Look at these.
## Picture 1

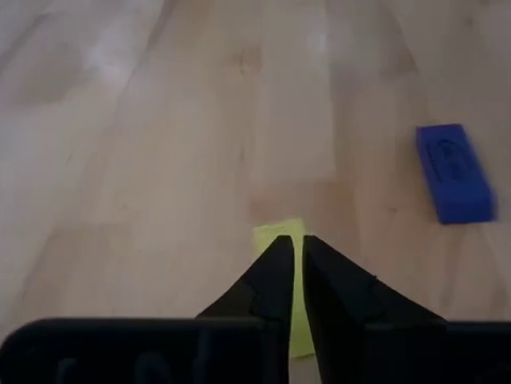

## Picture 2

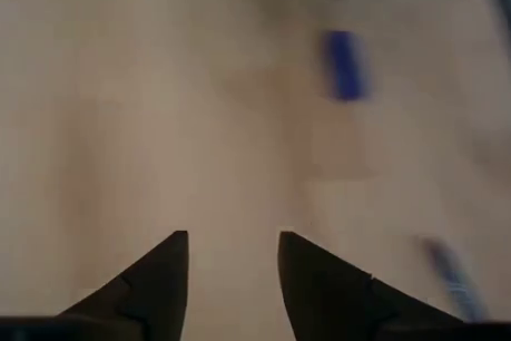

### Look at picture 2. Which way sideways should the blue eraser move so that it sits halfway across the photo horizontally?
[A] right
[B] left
[B]

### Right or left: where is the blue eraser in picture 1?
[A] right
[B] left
[A]

